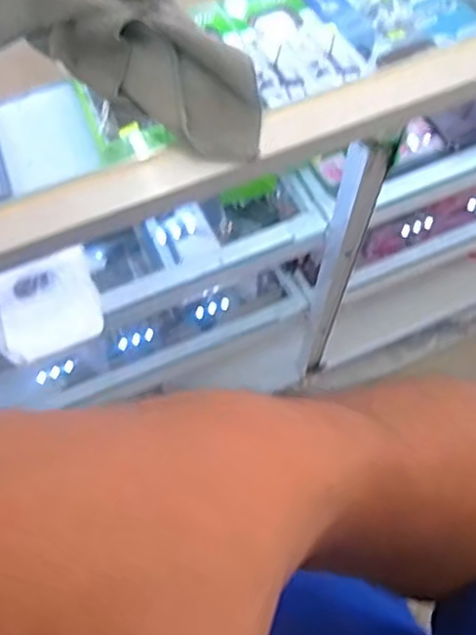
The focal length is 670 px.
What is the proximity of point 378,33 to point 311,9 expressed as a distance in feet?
0.29

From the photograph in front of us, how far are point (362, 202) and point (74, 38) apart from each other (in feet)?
0.87

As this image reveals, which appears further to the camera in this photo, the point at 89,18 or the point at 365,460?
the point at 89,18

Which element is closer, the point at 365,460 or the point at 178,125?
the point at 365,460

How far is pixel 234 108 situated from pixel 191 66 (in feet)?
0.15

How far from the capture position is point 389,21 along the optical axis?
2.586 ft

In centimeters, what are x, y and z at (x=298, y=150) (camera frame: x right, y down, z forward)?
(4.1, -11.4, 44.3)

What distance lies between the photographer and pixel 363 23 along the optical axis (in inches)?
29.76

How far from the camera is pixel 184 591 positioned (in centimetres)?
10.2

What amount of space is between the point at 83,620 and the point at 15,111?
79.2cm

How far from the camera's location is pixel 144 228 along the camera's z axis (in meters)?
1.00

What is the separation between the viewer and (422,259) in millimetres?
910

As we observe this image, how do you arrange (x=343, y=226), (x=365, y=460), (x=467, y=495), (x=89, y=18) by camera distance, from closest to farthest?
(x=365, y=460)
(x=467, y=495)
(x=89, y=18)
(x=343, y=226)

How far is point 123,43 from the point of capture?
429 mm

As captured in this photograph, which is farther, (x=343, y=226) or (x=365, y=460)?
(x=343, y=226)

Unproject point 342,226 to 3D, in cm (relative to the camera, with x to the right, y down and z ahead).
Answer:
(9.7, -8.5, 61.2)

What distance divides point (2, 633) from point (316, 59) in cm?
69.8

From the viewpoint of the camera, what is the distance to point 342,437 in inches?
6.86

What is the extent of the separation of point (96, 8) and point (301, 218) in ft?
1.03

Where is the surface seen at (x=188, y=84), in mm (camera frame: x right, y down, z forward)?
(-33, -156, 430)

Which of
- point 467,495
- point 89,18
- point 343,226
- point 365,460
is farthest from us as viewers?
point 343,226

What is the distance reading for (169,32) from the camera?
0.43 meters

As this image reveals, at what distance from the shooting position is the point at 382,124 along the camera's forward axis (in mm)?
459
